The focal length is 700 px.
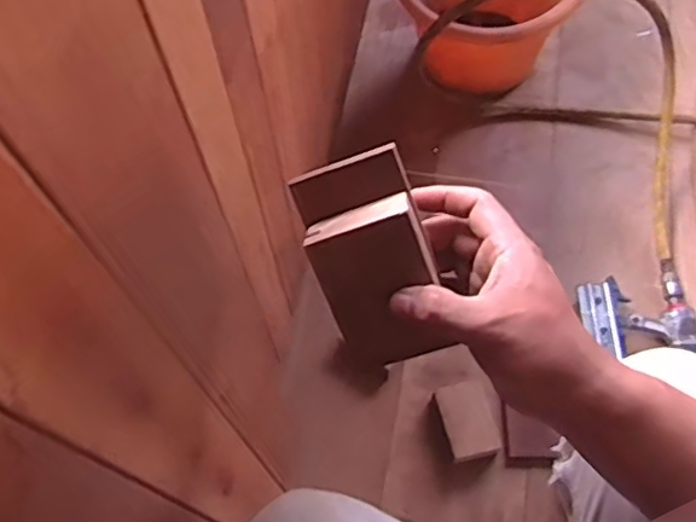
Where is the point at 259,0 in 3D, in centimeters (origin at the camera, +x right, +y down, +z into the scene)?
(-7.3, -21.5, 57.6)

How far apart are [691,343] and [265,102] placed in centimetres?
62.1

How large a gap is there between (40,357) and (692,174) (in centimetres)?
98.6

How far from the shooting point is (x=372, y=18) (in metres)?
1.183

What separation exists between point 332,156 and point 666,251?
0.482m

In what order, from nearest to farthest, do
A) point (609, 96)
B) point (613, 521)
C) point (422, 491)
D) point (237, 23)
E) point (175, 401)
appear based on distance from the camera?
point (175, 401) < point (613, 521) < point (237, 23) < point (422, 491) < point (609, 96)

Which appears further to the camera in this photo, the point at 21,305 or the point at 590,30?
the point at 590,30

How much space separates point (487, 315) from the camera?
359 millimetres

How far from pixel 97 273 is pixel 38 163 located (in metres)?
0.061

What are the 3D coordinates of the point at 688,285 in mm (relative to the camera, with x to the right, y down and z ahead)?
(454, 33, 932)

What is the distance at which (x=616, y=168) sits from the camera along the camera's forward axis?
3.476 ft

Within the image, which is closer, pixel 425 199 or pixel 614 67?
pixel 425 199

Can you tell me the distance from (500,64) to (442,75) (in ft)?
0.299

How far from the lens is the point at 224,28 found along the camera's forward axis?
0.515 metres

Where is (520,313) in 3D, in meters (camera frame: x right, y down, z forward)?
(0.088, 0.027, 0.359)

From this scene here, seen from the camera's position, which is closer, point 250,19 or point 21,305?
point 21,305

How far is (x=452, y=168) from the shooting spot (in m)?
1.074

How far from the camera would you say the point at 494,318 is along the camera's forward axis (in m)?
0.358

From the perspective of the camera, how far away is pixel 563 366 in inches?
14.12

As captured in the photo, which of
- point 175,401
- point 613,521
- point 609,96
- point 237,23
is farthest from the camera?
point 609,96

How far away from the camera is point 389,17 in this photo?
1158 millimetres

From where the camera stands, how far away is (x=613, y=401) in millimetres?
362

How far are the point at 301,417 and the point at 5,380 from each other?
658 mm
